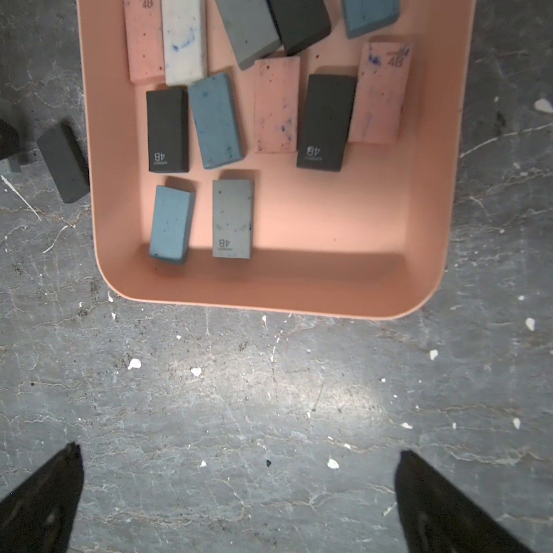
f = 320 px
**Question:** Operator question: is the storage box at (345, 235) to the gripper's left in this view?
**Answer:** No

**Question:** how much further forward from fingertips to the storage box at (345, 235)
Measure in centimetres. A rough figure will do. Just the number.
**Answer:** 12

